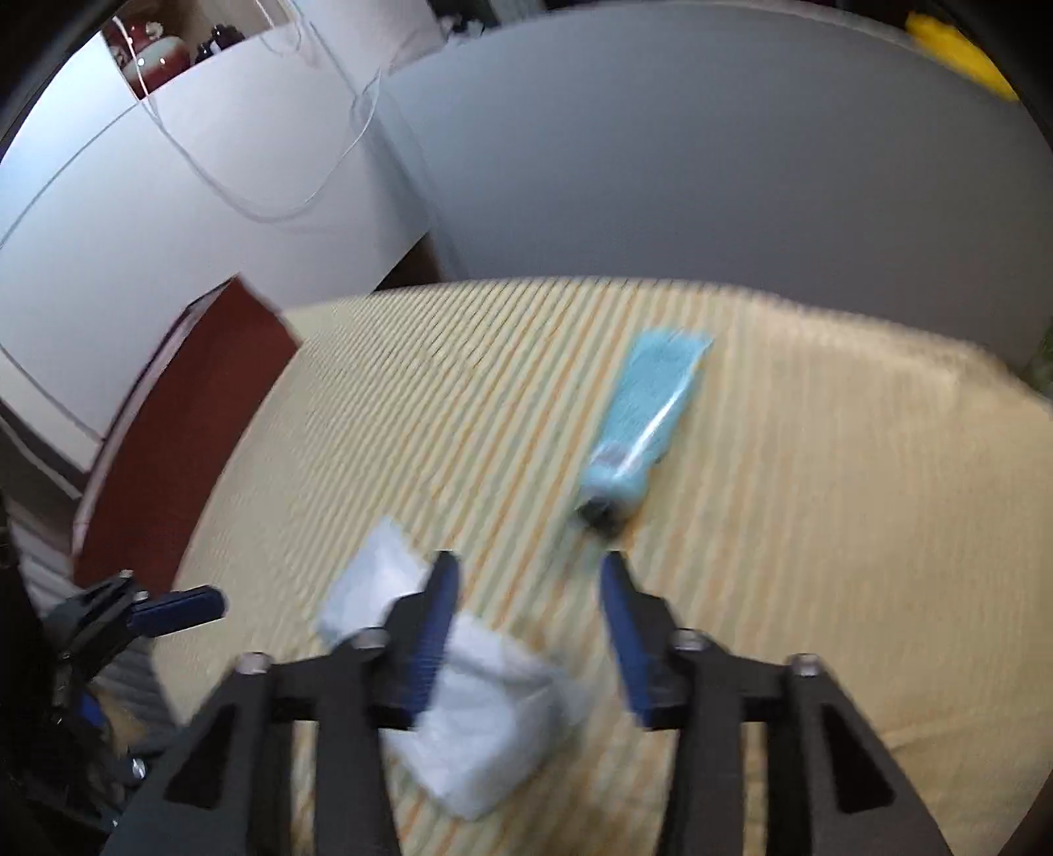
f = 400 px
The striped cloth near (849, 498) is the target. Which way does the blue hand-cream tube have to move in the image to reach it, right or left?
Right
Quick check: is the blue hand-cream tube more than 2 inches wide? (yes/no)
No
